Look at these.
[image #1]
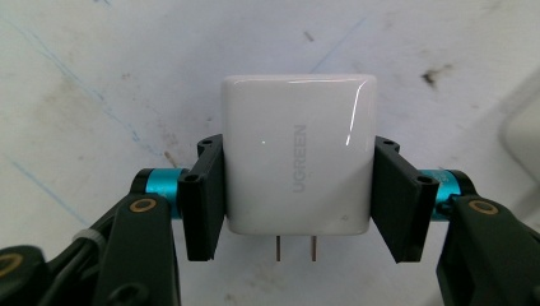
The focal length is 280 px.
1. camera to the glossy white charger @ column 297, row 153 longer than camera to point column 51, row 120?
No.
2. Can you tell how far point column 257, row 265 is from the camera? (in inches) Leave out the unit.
5.5
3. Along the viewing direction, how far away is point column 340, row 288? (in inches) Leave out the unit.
5.5
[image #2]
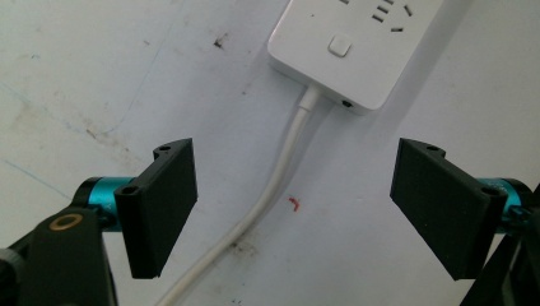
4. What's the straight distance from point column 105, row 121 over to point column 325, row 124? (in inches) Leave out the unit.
6.9
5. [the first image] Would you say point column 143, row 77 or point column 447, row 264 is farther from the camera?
point column 143, row 77
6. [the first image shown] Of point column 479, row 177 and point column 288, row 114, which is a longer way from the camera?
point column 479, row 177
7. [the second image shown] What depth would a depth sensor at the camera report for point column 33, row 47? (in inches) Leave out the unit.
8.8
